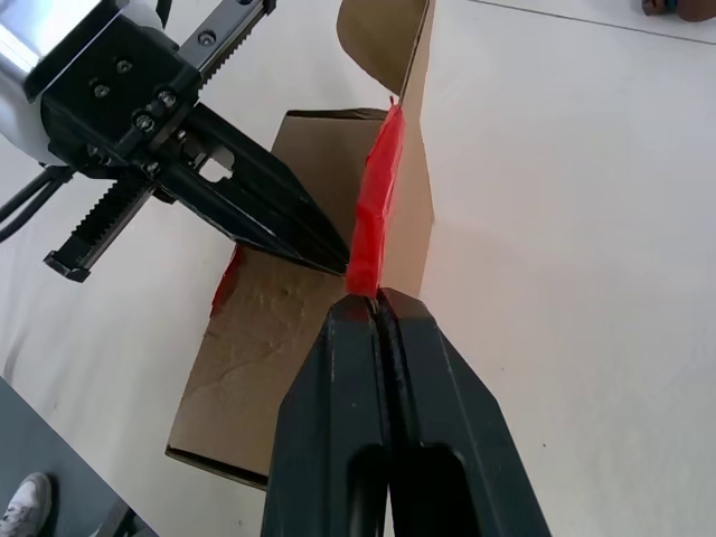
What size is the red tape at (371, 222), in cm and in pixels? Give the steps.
Real span ≈ 4.4 cm
Opposite edges: (360, 295), (390, 108)
Span in the image = √((390 - 360)² + (295 - 108)²) = 189 px
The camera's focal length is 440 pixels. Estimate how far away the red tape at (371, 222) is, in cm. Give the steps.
Distance from the camera = focal length × real span / span in the image = 440 × 4.4 / 189 = 10.2 cm
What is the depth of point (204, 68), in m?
0.134
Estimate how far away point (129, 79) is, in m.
0.127
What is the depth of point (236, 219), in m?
0.147
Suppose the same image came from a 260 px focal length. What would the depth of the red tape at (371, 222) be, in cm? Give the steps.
Distance from the camera = focal length × real span / span in the image = 260 × 4.4 / 189 = 6.1 cm
